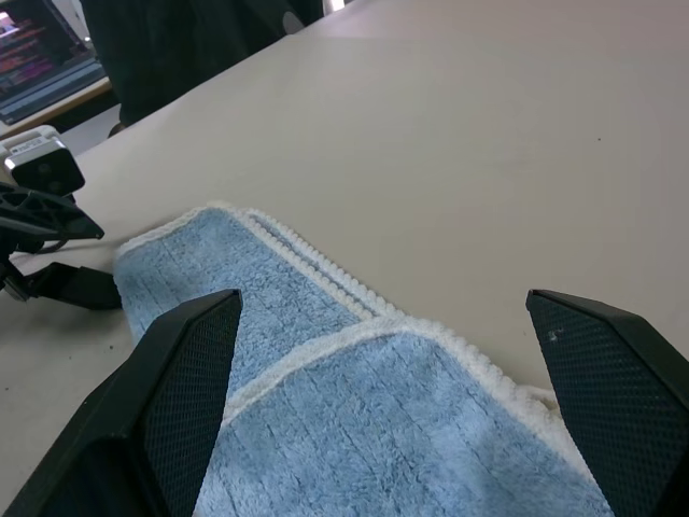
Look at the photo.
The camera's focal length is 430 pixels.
Question: Need depth of the spot at pixel <258, 270> from the camera.
Answer: 260 millimetres.

Question: Need depth of the spot at pixel <118, 377> from the camera.
Answer: 64 millimetres.

Question: Need depth of the spot at pixel <673, 451> from the camera.
Answer: 61 millimetres.

Question: Need depth of the spot at pixel <558, 497> from the camera.
Answer: 122 millimetres.

